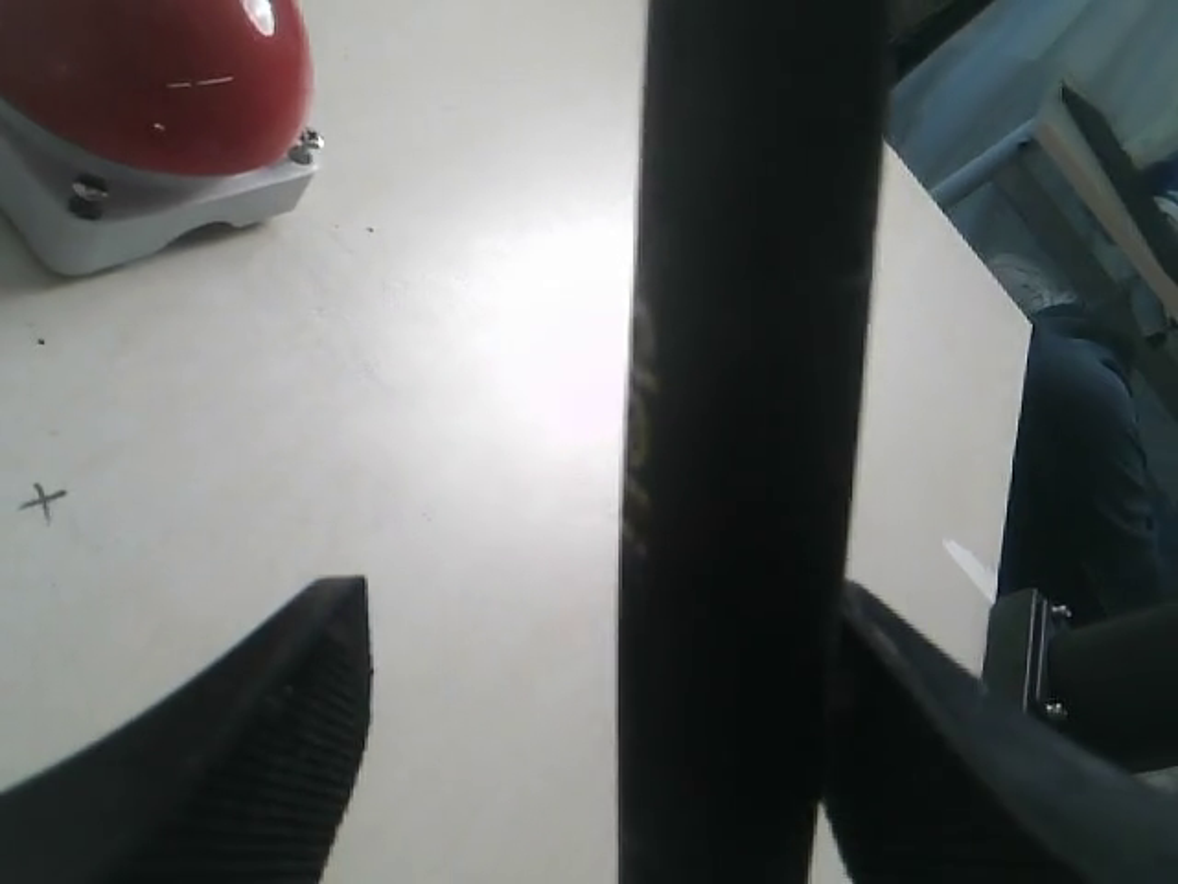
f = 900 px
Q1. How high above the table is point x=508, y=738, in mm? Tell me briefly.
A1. Measured up from the table, point x=508, y=738 is at 0 millimetres.

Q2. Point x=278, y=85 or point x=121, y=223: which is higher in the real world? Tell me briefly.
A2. The one that's higher is point x=278, y=85.

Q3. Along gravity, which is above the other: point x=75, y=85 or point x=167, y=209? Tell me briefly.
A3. Of point x=75, y=85 and point x=167, y=209, point x=75, y=85 is higher.

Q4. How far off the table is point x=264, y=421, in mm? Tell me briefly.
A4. Point x=264, y=421 is 0 millimetres above the table.

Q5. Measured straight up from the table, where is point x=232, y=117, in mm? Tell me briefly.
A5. Measured up from the table, point x=232, y=117 is at 51 millimetres.

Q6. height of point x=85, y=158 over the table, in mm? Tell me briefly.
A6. Measured up from the table, point x=85, y=158 is at 33 millimetres.

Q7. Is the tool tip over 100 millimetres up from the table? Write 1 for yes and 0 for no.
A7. 1

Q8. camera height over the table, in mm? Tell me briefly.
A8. The lens's height over the table is 223 millimetres.

